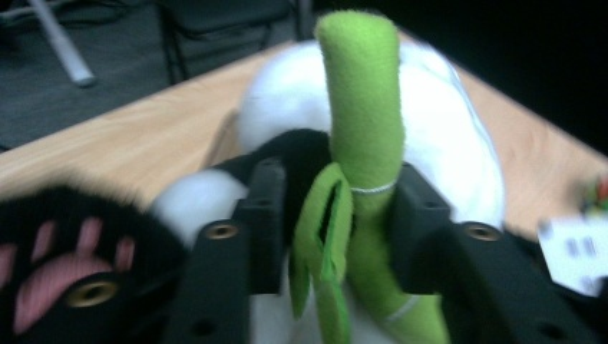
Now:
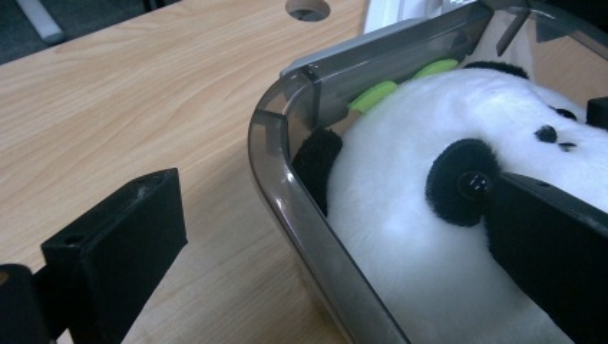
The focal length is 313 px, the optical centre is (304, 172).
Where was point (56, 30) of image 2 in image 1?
[89, 75]
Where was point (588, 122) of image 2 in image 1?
moved
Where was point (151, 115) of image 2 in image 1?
[171, 168]
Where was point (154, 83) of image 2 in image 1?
[174, 144]
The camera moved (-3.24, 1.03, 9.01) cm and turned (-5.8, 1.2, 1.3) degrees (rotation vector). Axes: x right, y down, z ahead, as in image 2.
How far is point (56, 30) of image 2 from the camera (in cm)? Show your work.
Match in image 1: (89, 75)
Lens distortion: small
Corrected for the turn = (89, 75) rotated by (5.8, -1.2, -1.3) degrees = (68, 43)
Disparity in y = 43 - 30 = 13 px
Pixels from centre = 43 - 172 = -129 px
Depth = (focal length × move down - pixels from centre × move ahead) / disparity = (313 × 1.03 - (-129) × 9.01) / 13 = (322.39 - (-1162.29)) / 13 = 1484.68 / 13 = 114.2 cm
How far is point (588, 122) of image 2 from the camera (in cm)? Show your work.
Match in image 1: it moved, so can't triangulate
Estimated depth ≈ 10.4 cm
